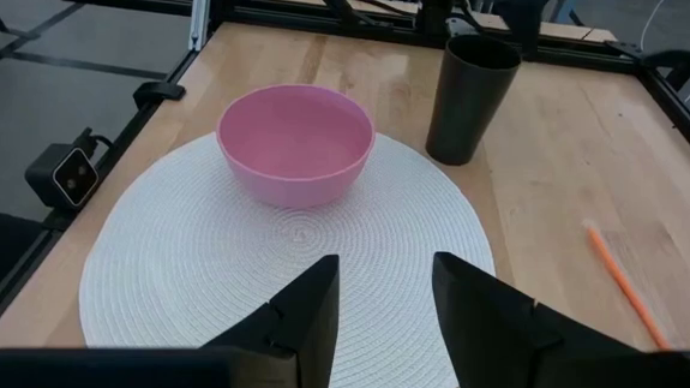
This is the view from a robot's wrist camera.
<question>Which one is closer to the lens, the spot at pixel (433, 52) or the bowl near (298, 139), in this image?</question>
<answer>The bowl near (298, 139)</answer>
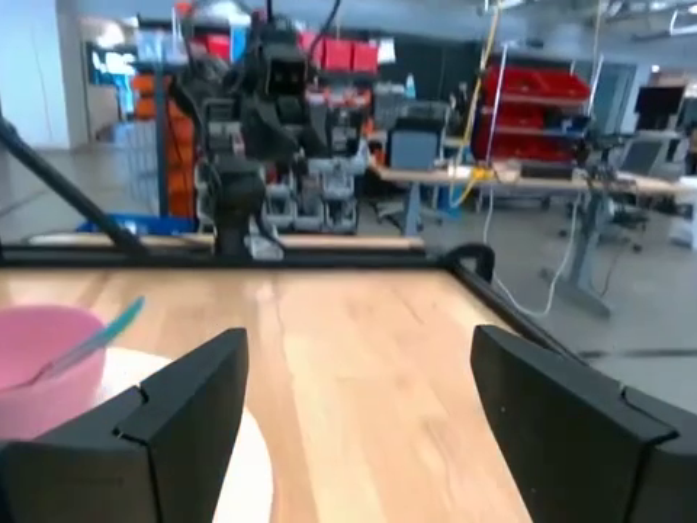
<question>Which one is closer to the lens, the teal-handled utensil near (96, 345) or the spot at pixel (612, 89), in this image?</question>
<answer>The teal-handled utensil near (96, 345)</answer>
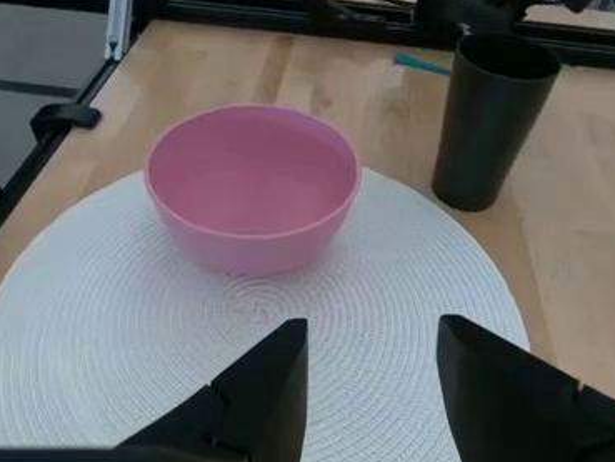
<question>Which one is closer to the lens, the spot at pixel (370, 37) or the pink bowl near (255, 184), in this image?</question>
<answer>The pink bowl near (255, 184)</answer>
